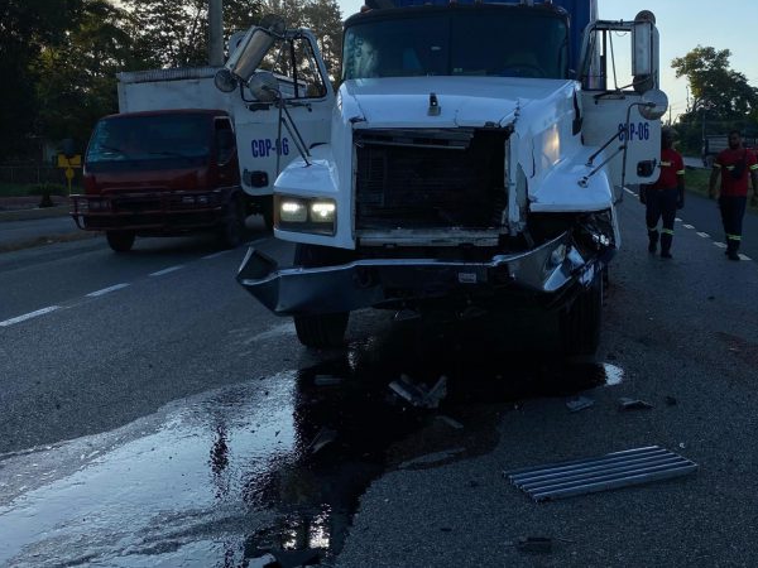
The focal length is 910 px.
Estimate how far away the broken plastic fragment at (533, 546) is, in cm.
375.3
